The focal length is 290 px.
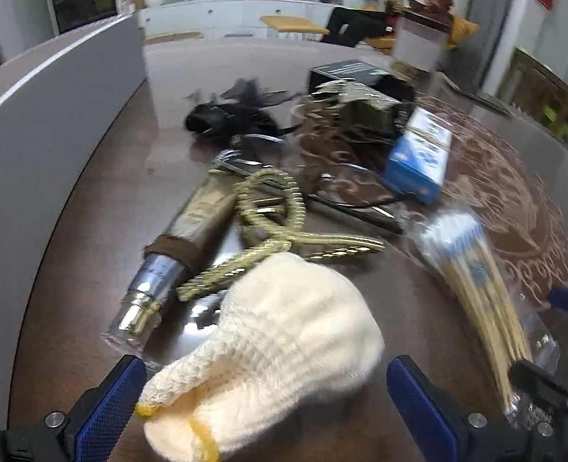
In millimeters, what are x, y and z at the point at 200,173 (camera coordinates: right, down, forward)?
(-57, -41, 193)

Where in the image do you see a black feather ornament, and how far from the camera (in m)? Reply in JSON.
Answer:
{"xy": [235, 113], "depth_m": 0.192}

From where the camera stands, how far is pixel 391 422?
105 millimetres

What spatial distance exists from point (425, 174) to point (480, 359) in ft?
0.40

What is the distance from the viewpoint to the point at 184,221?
0.15 m

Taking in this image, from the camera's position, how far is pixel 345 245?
14.1 cm

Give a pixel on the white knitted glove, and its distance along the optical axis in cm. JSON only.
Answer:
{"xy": [272, 354], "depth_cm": 8.0}

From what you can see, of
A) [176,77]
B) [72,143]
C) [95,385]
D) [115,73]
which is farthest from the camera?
[176,77]

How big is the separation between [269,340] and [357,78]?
0.27 metres

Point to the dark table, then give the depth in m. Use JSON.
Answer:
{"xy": [85, 232], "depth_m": 0.155}

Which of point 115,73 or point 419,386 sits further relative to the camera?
point 115,73

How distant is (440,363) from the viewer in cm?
12.4

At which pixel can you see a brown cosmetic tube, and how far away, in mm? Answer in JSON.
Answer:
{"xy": [183, 251], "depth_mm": 128}

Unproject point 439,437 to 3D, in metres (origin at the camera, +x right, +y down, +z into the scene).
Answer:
(0.046, 0.055, 0.057)

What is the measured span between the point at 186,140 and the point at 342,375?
20.7cm

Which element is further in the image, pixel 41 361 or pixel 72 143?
pixel 72 143

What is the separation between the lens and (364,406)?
109 millimetres

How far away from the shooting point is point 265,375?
78 mm

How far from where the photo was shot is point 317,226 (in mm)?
171

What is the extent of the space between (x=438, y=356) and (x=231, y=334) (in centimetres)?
11.3

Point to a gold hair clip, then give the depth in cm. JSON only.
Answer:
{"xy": [272, 218], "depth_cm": 14.5}

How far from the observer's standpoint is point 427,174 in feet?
0.59
